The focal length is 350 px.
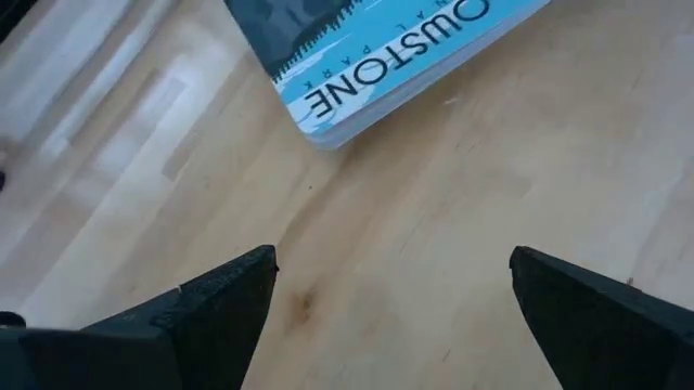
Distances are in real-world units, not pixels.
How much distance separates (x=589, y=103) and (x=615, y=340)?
12.5cm

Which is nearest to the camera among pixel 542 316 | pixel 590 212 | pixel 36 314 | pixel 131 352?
pixel 131 352

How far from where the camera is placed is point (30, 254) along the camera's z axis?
0.750 ft

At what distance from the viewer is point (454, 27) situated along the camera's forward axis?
0.155m

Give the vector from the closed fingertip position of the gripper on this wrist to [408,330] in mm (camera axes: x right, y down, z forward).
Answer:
(14, 36, 35)

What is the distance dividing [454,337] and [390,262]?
0.039 meters

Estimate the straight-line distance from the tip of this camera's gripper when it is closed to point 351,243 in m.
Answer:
0.055

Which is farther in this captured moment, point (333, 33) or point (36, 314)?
point (36, 314)

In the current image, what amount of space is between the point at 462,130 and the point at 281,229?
0.101 m

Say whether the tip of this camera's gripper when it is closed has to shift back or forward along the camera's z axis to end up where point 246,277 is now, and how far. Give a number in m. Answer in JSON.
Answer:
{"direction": "back", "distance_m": 0.024}

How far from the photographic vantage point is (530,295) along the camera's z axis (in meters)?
0.086

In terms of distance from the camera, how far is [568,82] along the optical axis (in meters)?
0.157

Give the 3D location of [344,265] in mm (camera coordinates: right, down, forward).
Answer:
(-3, 31, 162)

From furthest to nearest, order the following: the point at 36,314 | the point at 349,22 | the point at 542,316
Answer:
the point at 36,314, the point at 349,22, the point at 542,316

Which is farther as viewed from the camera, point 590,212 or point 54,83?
point 54,83

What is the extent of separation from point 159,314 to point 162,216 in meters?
0.161

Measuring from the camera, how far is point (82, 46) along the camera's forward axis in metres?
0.291

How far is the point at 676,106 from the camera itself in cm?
14.1

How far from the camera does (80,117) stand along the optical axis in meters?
0.260

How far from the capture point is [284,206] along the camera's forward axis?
0.181 meters

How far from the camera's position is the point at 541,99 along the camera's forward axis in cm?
15.9

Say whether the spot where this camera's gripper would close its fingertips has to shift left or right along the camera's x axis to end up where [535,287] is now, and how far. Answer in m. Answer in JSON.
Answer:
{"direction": "right", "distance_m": 0.035}

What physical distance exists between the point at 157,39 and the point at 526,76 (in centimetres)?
25.6

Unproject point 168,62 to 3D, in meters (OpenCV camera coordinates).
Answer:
(-0.130, -0.097, 0.249)

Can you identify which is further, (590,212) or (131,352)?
(590,212)

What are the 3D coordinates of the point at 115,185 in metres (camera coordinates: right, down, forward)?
(-0.152, -0.008, 0.225)

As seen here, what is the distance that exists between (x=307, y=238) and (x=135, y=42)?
0.225m
